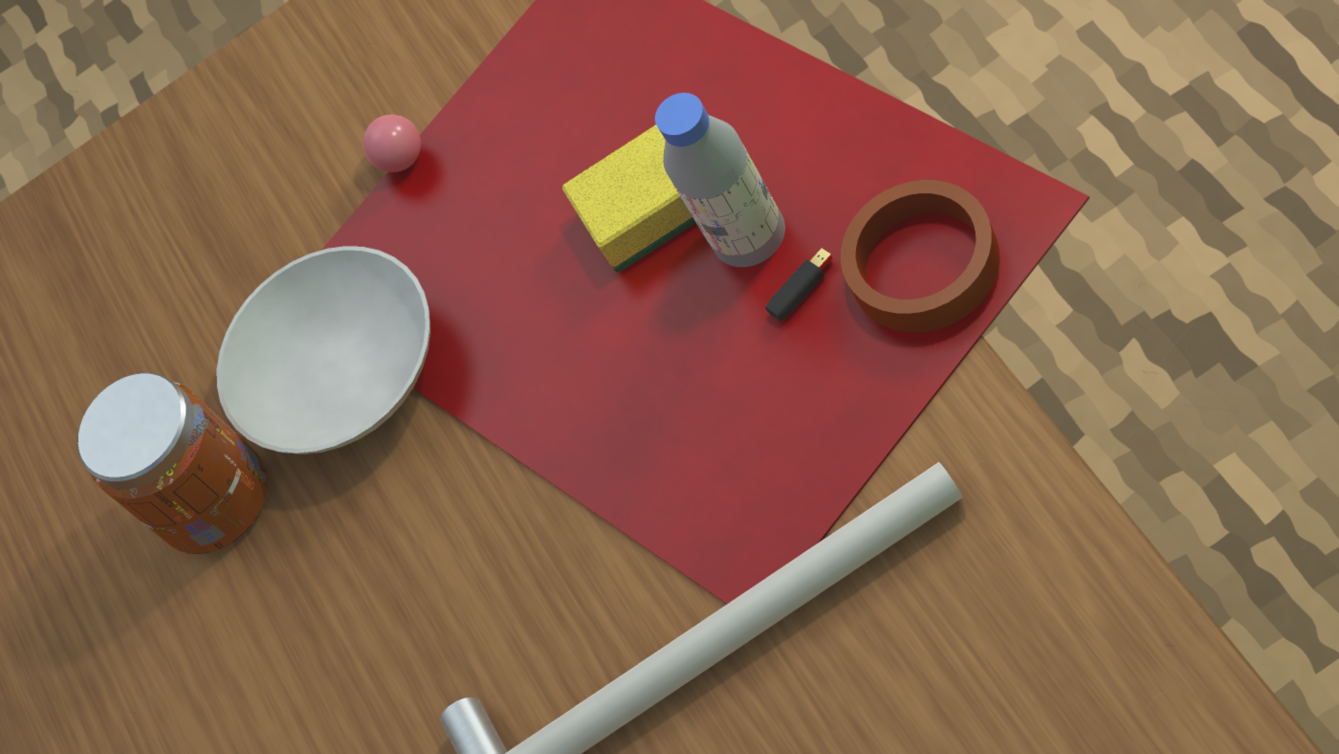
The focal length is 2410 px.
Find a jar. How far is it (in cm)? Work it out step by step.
Location: (172, 462)
Edge pixels: (95, 397), (249, 525)
Size in the image = √((249 − 95)² + (525 − 397)²) = 200 px
Physical size ≈ 13.0 cm
Depth = focal length × physical size ÷ size in the image = 2410 × 13.0 ÷ 200 = 156.7 cm
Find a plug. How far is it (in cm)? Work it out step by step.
Location: (798, 286)
Edge pixels: (772, 315), (828, 253)
Size in the image = √((828 − 772)² + (315 − 253)²) = 84 px
Physical size ≈ 5.3 cm
Depth = focal length × physical size ÷ size in the image = 2410 × 5.3 ÷ 84 = 152.1 cm
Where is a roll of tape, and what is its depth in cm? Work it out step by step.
Location: (898, 210)
Edge pixels: (850, 287), (990, 225)
Size in the image = √((990 − 850)² + (287 − 225)²) = 153 px
Physical size ≈ 9.4 cm
Depth = focal length × physical size ÷ size in the image = 2410 × 9.4 ÷ 153 = 148.1 cm
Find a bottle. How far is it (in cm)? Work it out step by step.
Location: (718, 183)
Edge pixels: (682, 199), (750, 158)
Size in the image = √((750 − 682)² + (199 − 158)²) = 79 px
Physical size ≈ 4.9 cm
Depth = focal length × physical size ÷ size in the image = 2410 × 4.9 ÷ 79 = 149.5 cm
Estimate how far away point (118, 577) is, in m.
1.597
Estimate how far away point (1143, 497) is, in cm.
216.8
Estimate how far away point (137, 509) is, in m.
1.522
